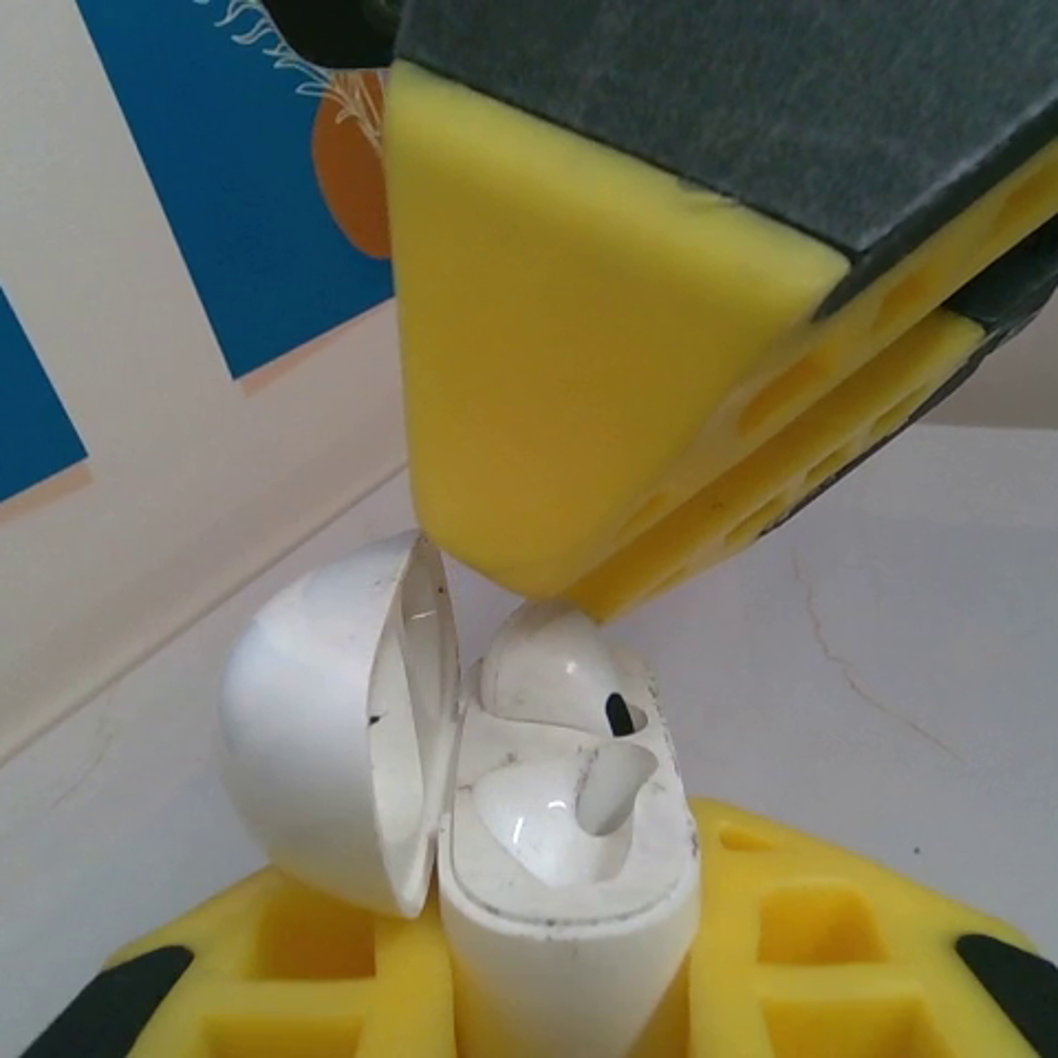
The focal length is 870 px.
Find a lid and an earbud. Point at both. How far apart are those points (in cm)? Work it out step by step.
Lid: pixel (342, 682), depth ≈ 6.1 cm
Earbud: pixel (547, 666), depth ≈ 7.6 cm
Offset across the image ≈ 1.4 cm
Depth offset = 7.6 − 6.1 = 1.5 cm
Distance = √(offset across the image² + depth offset²) = √(1.4² + 1.5²) = 2.1 cm
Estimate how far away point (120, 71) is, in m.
0.56
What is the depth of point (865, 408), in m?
0.10
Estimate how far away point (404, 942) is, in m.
0.06
